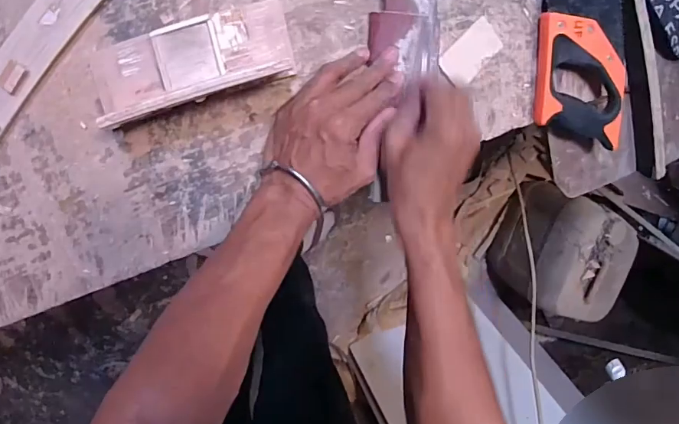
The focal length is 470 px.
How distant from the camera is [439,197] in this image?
0.379 meters

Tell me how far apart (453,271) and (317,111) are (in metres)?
0.173

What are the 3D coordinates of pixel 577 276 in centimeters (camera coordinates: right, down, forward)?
(57.4, 15.6, 102.2)

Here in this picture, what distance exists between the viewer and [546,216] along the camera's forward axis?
3.512 feet

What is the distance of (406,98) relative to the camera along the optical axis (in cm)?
41.2

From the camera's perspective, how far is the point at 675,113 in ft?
1.681

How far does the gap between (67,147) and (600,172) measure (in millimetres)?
609

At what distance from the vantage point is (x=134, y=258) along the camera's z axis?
1.397 feet

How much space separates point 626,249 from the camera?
1.019 m

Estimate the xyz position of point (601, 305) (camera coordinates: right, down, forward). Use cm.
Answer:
(66.8, 23.8, 104.9)

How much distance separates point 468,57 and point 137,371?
1.297 ft

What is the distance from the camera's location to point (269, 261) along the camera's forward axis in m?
0.346

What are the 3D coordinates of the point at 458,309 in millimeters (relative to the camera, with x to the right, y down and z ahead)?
(97, 79, 370)

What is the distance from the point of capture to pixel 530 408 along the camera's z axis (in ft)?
3.099

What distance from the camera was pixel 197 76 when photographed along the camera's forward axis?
1.197ft
